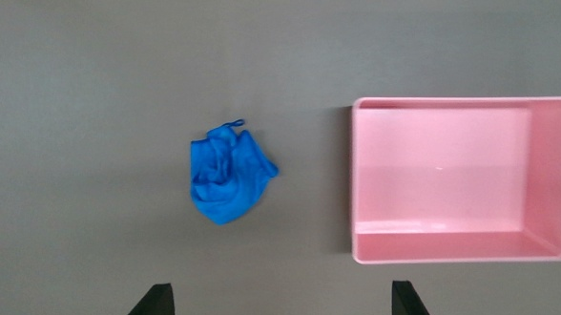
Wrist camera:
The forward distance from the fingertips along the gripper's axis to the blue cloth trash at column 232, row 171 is 17 inches.
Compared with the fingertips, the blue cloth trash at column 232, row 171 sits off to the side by 4 inches left.
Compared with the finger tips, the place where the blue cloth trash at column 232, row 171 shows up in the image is higher.
